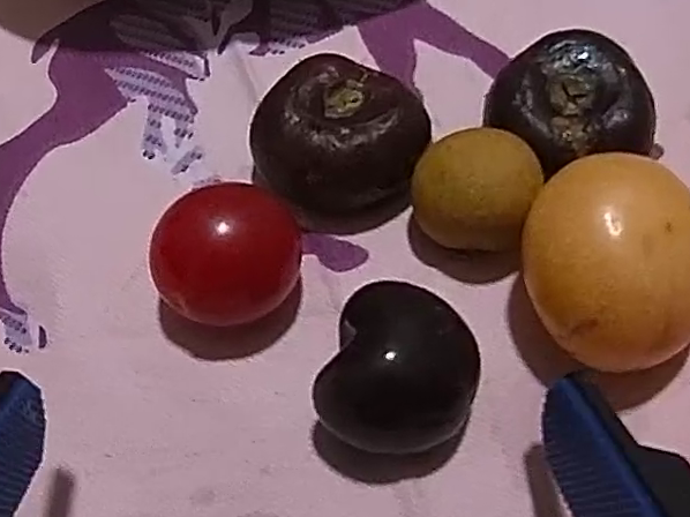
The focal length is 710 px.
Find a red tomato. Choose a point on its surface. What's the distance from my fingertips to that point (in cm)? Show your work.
Where the fingertips would meet: pixel (289, 380), depth ≈ 13.1 cm
Red tomato: pixel (227, 244), depth ≈ 13.8 cm
Forward = object depth − fingertip depth = 13.8 − 13.1 = 0.7 cm
Right of the fingertips ≈ -1.2 cm
Down from the fingertips ≈ -2.5 cm
Distance = √(forward² + right² + down²) = √(0.7² + (-1.2)² + (-2.5)²) = 2.9 cm
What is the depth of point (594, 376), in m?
0.13
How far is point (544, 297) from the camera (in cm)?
12.6
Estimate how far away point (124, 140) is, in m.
0.19
